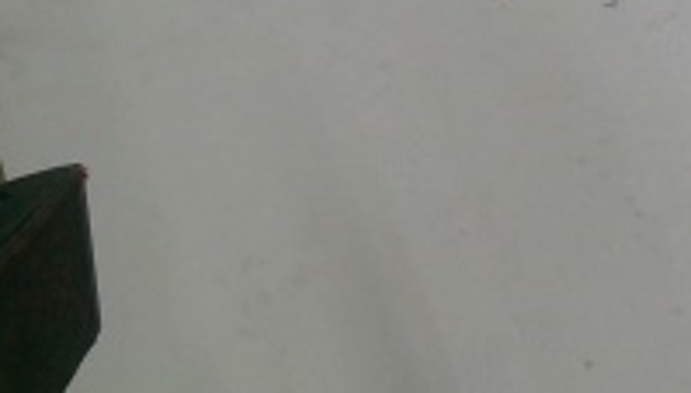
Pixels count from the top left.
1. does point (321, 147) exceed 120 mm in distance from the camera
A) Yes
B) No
A
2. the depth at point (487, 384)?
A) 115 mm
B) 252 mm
B
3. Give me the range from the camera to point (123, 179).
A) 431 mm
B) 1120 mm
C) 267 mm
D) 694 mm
C
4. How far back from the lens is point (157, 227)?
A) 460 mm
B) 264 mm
B
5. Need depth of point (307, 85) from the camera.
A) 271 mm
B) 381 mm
A
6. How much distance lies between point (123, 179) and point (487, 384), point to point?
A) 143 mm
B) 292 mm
A
